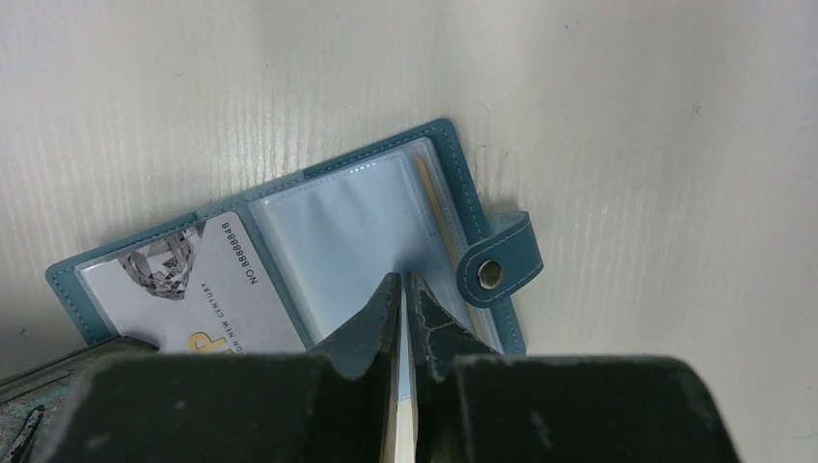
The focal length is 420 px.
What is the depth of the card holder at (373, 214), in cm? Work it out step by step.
Actual size ~ 15.0 cm
Edge pixels: (135, 234), (535, 237)
Size in the image = sqrt((535 - 135)**2 + (237 - 234)**2) = 400 px
Distance from the camera = focal length * actual size / size in the image = 420 * 15.0 / 400 = 15.8 cm
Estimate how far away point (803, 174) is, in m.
0.153
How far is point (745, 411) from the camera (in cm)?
18.0
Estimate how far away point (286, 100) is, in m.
0.150
